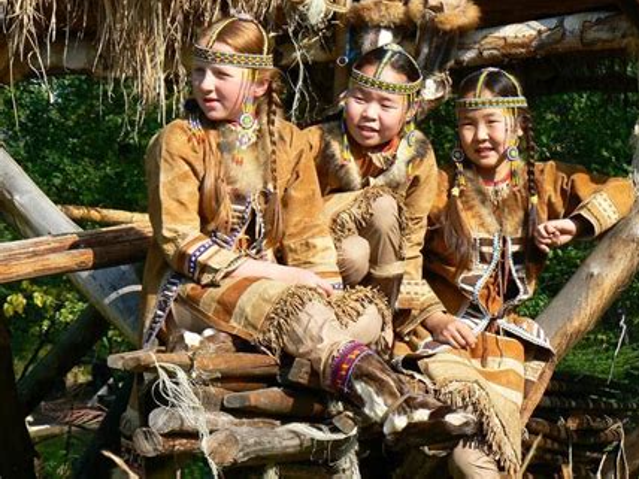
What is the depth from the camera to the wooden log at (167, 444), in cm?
619.9
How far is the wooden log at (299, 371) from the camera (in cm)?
647.7
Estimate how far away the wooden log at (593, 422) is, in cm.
914.9
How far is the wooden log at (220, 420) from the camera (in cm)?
618.0
